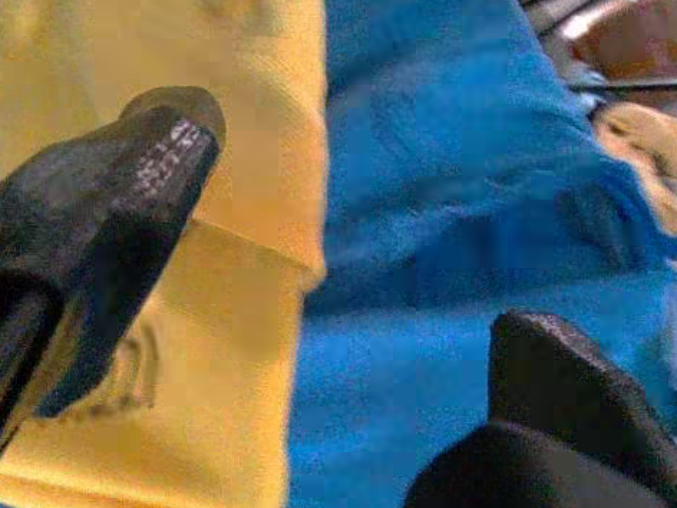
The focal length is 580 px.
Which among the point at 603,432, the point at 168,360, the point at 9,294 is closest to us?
the point at 9,294

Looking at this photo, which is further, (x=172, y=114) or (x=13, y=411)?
(x=172, y=114)

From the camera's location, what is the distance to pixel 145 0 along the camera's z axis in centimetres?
13.1

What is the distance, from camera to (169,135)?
0.247ft

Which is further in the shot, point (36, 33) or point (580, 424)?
point (36, 33)

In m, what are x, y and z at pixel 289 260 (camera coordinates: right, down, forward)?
(-0.010, 0.001, 0.120)

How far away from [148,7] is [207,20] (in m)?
0.01

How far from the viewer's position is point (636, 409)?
75 millimetres

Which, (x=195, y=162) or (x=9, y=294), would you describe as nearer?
(x=9, y=294)

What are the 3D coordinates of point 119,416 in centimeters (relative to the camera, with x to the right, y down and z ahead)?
(-4.3, 3.2, 11.3)

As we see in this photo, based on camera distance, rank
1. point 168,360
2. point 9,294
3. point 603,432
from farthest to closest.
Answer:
1. point 168,360
2. point 603,432
3. point 9,294

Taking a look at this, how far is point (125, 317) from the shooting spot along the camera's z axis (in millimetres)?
71

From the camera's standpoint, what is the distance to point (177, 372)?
114 mm

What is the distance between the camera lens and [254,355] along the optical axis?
11.5 centimetres

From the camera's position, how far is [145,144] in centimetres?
7.0

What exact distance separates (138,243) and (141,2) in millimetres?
91

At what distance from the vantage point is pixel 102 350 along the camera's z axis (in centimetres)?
7.0

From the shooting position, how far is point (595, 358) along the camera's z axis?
8.5 cm

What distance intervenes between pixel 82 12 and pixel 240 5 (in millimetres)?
36

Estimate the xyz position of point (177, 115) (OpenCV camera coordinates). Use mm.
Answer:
(-23, -20, 81)

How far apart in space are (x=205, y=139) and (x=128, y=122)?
0.036 feet
